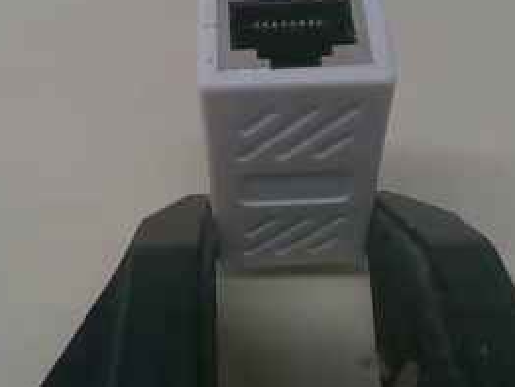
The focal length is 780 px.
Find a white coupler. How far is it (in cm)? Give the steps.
Pixel: (289, 118)
Edges: (205, 127), (387, 119)
Span in the image = √((387 − 205)² + (127 − 119)²) = 182 px
True span ≈ 2.0 cm
Distance = focal length × true span ÷ span in the image = 780 × 2.0 ÷ 182 = 8.6 cm
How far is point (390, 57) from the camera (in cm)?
8.2
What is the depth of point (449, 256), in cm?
7.4
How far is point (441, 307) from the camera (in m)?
0.068
